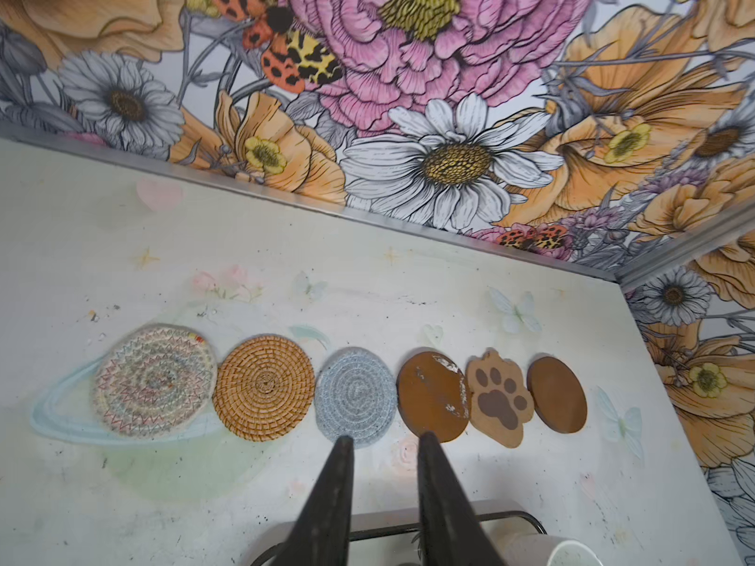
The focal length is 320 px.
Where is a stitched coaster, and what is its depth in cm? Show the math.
Pixel: (155, 378)
Edge pixels: (117, 344), (191, 419)
Size in pixels = sqrt((191 - 117)**2 + (419 - 344)**2) = 105 px
Physical size ~ 10.6 cm
Depth = focal length * physical size / size in pixels = 320 * 10.6 / 105 = 32.3 cm
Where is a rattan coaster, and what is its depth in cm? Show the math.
Pixel: (264, 384)
Edge pixels: (221, 366), (307, 409)
Size in pixels = sqrt((307 - 221)**2 + (409 - 366)**2) = 96 px
Physical size ~ 10.6 cm
Depth = focal length * physical size / size in pixels = 320 * 10.6 / 96 = 35.3 cm
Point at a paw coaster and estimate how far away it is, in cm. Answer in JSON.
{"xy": [500, 403], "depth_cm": 46.2}
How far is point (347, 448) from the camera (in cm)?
8.7
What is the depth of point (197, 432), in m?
0.32
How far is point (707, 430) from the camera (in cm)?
62.1
